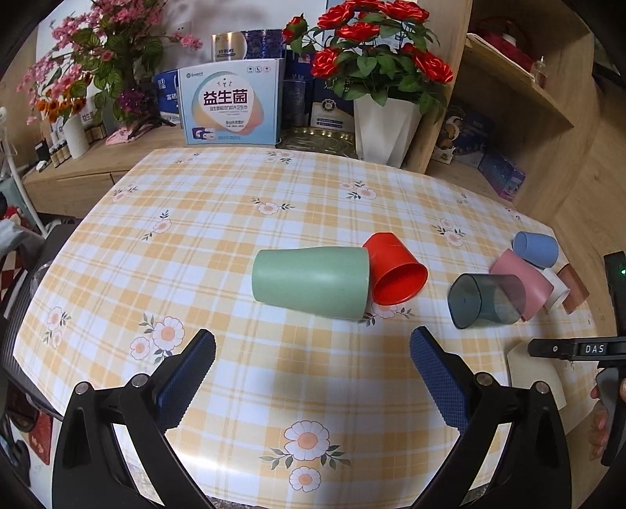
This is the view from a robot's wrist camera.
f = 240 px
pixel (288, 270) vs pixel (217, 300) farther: Pixel (217, 300)
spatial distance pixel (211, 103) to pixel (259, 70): 15.5 cm
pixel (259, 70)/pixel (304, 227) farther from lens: Pixel (259, 70)
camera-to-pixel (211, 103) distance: 48.4 cm
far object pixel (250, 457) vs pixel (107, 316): Pixel (107, 316)
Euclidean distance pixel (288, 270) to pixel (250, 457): 17.5 cm
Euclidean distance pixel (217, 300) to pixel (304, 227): 15.8 cm
